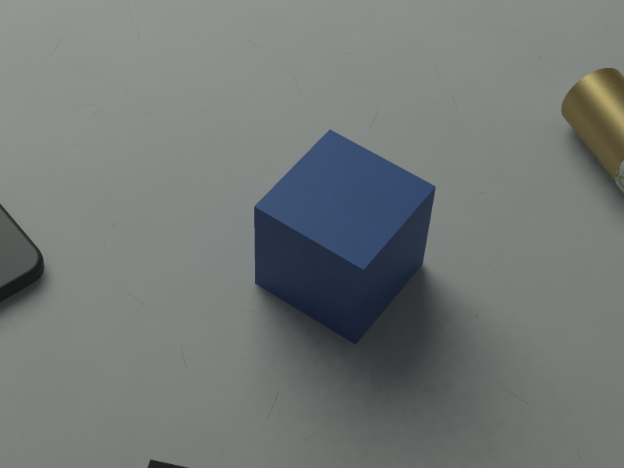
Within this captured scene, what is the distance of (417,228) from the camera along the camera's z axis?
0.495 metres

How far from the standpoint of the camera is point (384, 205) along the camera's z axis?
0.480m

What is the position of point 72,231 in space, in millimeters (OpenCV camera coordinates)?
(-105, -1, 534)

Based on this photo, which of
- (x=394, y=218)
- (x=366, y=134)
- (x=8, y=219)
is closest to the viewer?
(x=394, y=218)

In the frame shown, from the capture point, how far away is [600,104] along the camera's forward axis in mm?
549

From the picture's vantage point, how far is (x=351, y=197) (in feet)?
1.582

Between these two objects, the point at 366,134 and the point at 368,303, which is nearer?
the point at 368,303

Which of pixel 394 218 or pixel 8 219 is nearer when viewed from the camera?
pixel 394 218

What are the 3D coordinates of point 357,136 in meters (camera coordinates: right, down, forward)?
(0.022, -0.046, 0.574)

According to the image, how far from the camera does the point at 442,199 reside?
1.808 feet

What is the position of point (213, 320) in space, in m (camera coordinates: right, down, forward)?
(-0.041, 0.036, 0.507)

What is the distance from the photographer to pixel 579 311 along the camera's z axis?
20.27 inches

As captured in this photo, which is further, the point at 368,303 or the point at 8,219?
the point at 8,219

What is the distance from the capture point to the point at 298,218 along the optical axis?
47.5 cm

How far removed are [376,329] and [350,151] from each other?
2.95 inches

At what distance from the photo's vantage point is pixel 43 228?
534 millimetres

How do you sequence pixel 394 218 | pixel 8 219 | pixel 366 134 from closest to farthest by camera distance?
pixel 394 218
pixel 8 219
pixel 366 134

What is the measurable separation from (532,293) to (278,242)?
0.115m

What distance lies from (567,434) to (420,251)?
9.7cm

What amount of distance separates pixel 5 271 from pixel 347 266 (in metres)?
0.149

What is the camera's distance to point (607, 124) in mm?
545

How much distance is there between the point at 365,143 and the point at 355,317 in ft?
0.373
